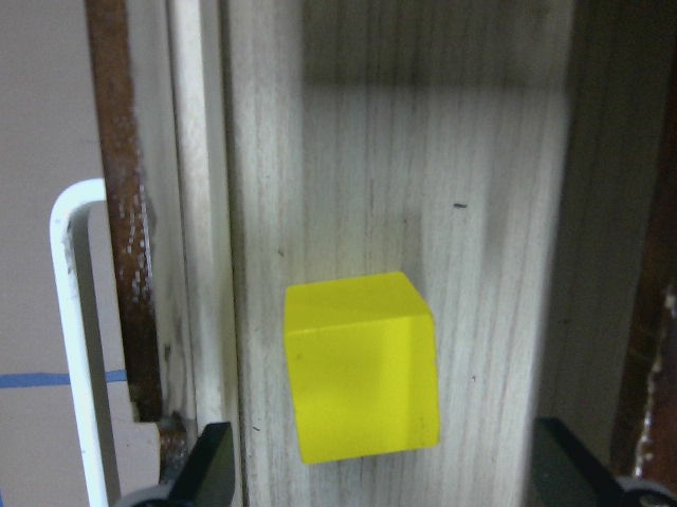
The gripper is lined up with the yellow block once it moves 7 mm to the left and 32 mm up.
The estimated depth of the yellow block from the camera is 158 mm.
